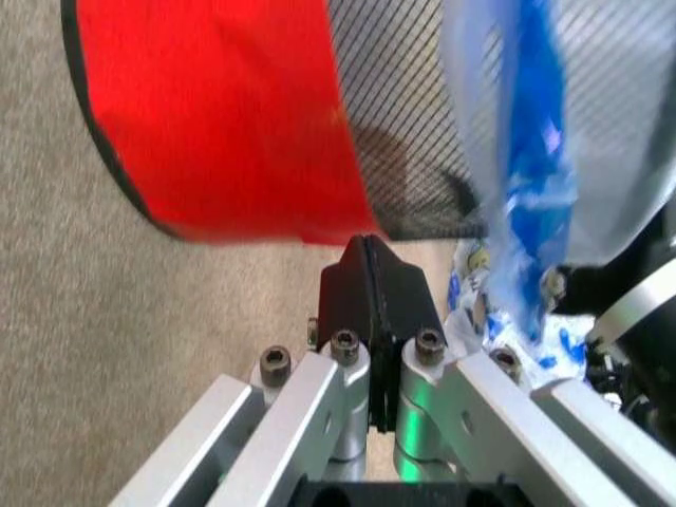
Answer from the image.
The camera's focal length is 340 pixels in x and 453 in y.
By my estimate, the point at x=157, y=314 is 34 centimeters from the camera.
In the comparison between the point at x=658, y=351 and the point at x=77, y=431, the closer to the camera is the point at x=658, y=351.
Of the point at x=30, y=443 and the point at x=198, y=304, the more remote from the camera is the point at x=198, y=304.
The distance from the camera to the point at x=138, y=341 is 32 centimeters.
A straight line from the point at x=77, y=431 to the point at x=658, y=351 would be 39 centimeters long.
